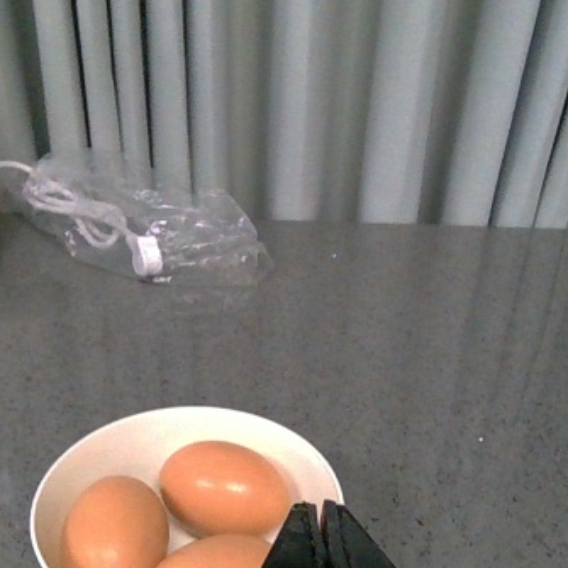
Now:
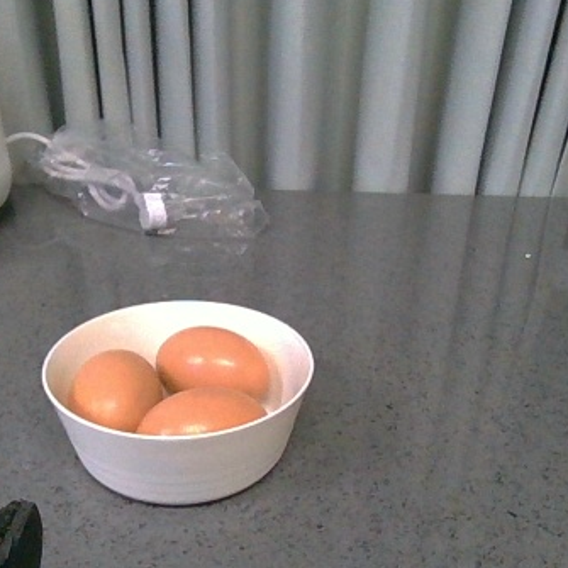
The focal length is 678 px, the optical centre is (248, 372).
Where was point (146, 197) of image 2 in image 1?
[140, 242]
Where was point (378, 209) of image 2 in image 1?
[387, 245]
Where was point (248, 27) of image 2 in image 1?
[248, 47]
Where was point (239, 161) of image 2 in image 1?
[238, 191]
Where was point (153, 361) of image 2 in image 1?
[155, 485]
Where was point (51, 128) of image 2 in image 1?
[35, 154]
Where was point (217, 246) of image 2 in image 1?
[218, 295]
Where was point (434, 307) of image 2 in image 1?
[458, 378]
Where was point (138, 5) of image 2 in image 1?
[128, 24]
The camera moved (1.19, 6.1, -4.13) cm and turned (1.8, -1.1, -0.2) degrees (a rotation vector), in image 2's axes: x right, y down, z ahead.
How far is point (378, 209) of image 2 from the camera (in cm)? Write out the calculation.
Same point in image 1: (387, 245)
Lens distortion: small
Corrected for the turn = (387, 245) rotated by (-1.8, 1.1, 0.2) degrees = (400, 267)
Parallax in y = 267 - 209 = 58 px
Pixels from centre = 267 - 372 = -105 px
Depth = (focal length * move down - pixels from centre * move ahead) / parallax = (678 * 6.1 - (-105) * (-4.13)) / 58 = (4135.8 - 433.65) / 58 = 3702.15 / 58 = 63.8 cm
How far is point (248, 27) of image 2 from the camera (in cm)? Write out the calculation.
Same point in image 1: (248, 47)
Lens distortion: small
Corrected for the turn = (248, 47) rotated by (-1.8, 1.1, 0.2) degrees = (262, 73)
Parallax in y = 73 - 27 = 46 px
Pixels from centre = 73 - 372 = -299 px
Depth = (focal length * move down - pixels from centre * move ahead) / parallax = (678 * 6.1 - (-299) * (-4.13)) / 46 = (4135.8 - 1234.87) / 46 = 2900.93 / 46 = 63.1 cm
